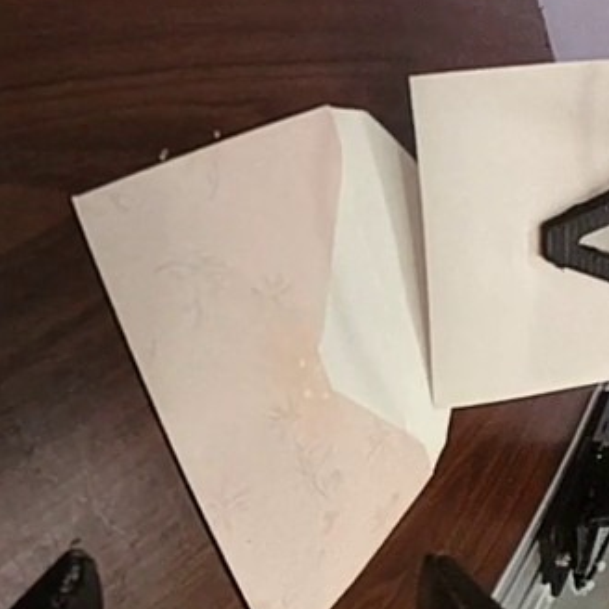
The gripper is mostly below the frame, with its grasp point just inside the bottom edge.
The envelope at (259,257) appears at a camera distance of 7.4 inches.
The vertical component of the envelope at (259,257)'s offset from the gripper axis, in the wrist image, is 0.4 inches up.
